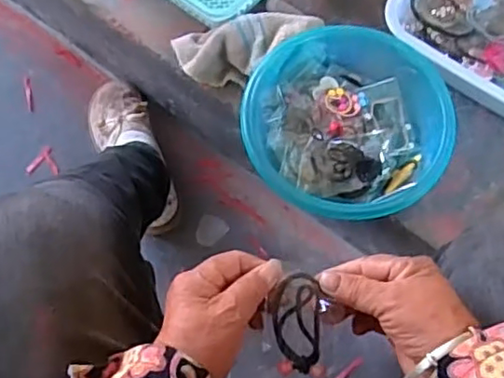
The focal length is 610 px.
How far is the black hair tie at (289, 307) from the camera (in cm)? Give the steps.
Endpoints: (302, 272), (297, 371)
Actual span ≈ 7.2 cm
Span in the image = √((302 − 297)² + (371 − 272)²) = 99 px
Distance = focal length × actual span ÷ span in the image = 610 × 7.2 ÷ 99 = 44.4 cm
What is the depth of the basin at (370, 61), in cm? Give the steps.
Endpoints: (239, 122), (456, 122)
Actual span ≈ 24.6 cm
Span in the image = 456 − 239 = 217 px
Distance = focal length × actual span ÷ span in the image = 610 × 24.6 ÷ 217 = 69.2 cm
